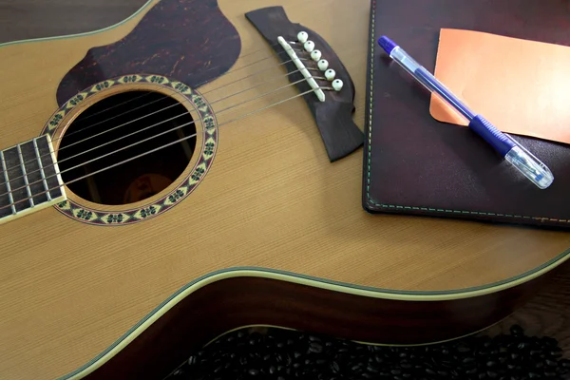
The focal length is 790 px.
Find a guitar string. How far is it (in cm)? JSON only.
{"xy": [165, 97], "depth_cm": 57.2}
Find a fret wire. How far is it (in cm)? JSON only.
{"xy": [41, 168], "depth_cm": 53.3}
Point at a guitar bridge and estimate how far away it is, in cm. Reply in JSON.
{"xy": [323, 62], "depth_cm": 56.2}
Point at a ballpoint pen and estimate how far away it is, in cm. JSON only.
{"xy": [475, 120], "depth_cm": 51.7}
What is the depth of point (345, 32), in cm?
58.4
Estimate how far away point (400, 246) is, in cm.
50.1
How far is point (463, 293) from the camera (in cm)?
48.8
